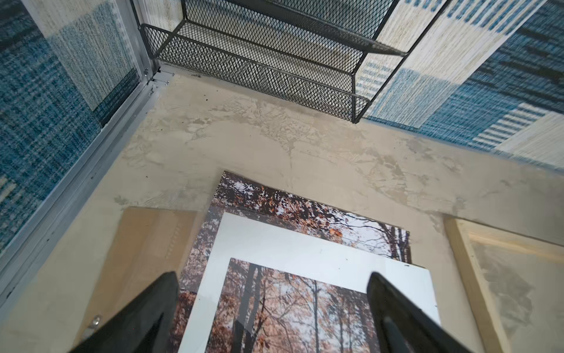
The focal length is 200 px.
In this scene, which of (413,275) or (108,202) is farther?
(413,275)

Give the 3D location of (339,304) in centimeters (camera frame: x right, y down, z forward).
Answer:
(8.1, 15.1, 23.8)

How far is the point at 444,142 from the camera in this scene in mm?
453

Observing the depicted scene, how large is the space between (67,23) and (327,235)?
1.411 ft

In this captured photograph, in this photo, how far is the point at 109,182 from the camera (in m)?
0.26

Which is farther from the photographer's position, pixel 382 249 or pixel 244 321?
pixel 382 249

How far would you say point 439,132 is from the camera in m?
0.49

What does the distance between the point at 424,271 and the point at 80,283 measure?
1.390ft

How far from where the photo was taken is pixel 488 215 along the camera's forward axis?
1.185 feet

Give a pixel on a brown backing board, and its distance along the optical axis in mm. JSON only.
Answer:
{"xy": [146, 241], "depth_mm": 233}

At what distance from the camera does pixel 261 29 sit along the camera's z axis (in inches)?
14.02

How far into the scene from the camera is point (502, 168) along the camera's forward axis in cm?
44.7

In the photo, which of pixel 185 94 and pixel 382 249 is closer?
pixel 382 249

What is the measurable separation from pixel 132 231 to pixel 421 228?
417 millimetres

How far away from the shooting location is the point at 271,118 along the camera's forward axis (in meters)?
0.38

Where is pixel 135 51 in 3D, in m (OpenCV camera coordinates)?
(-0.258, -0.210, 0.371)

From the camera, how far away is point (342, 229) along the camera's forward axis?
28.7 centimetres

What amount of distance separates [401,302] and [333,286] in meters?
0.20
